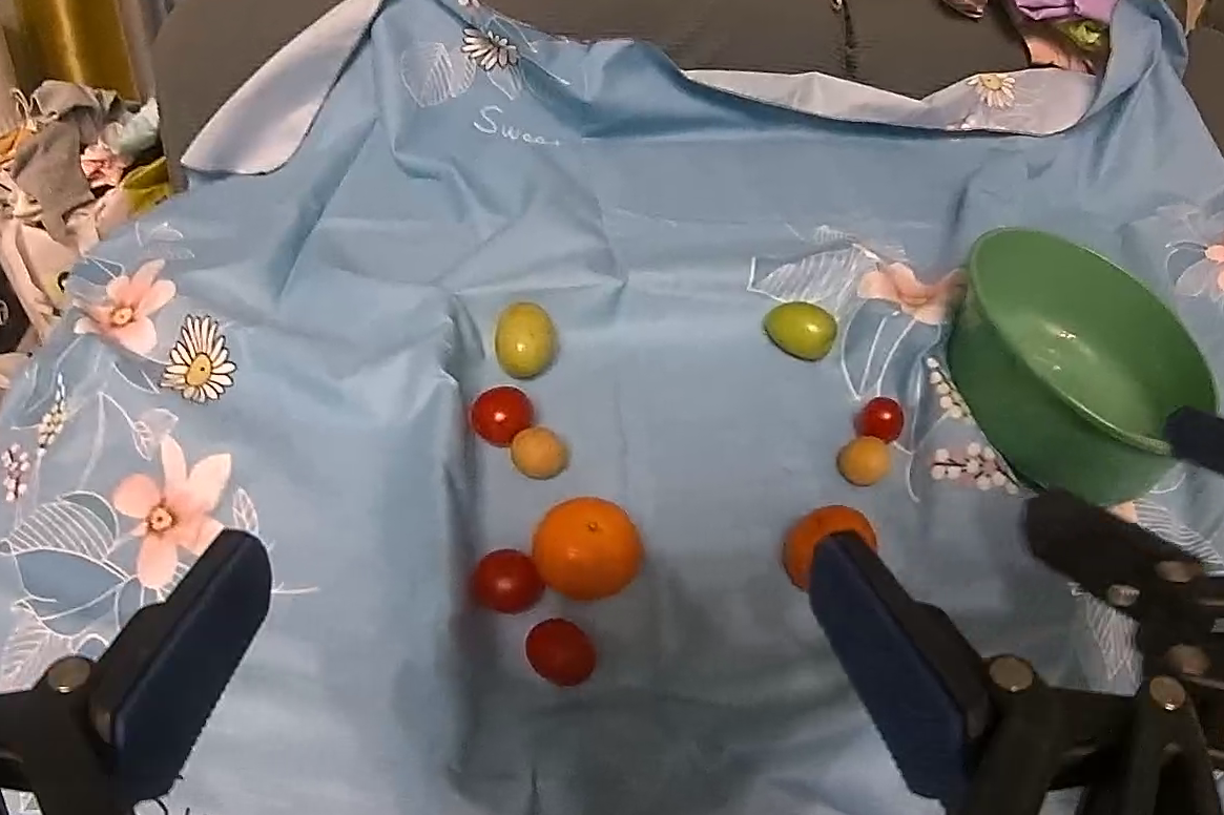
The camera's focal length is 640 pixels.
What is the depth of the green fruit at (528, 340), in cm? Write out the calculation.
True span ≈ 3.7 cm
Endpoints: (493, 340), (558, 340)
Span in pixels = 558 - 493 = 65 px
Distance from the camera = focal length * true span / span in pixels = 640 * 3.7 / 65 = 36.4 cm
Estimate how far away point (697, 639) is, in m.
0.26
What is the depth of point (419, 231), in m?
0.48
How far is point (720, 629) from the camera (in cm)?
25.8
